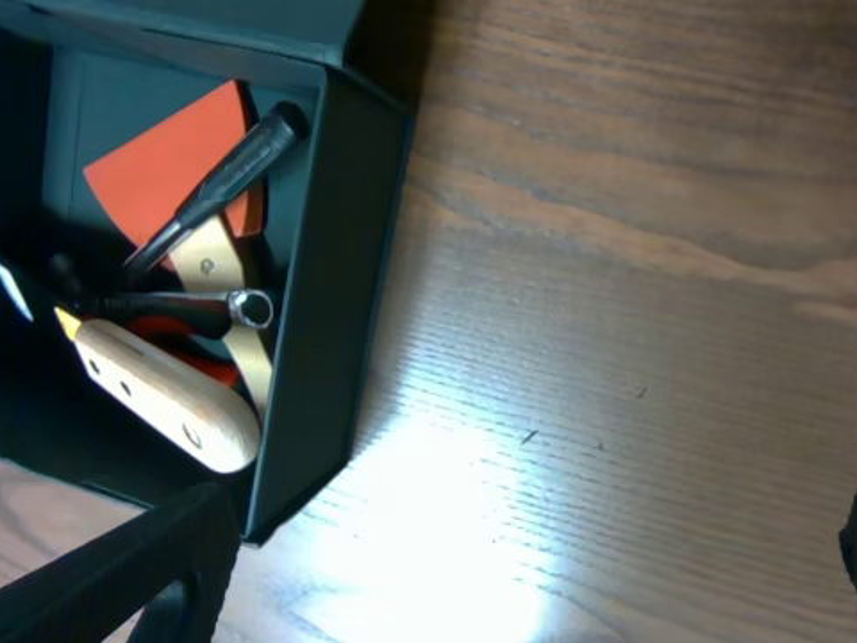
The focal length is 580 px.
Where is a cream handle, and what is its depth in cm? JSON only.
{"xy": [186, 404], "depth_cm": 21.6}
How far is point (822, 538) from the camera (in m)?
0.264
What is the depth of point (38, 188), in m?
0.300
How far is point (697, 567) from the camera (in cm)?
27.7
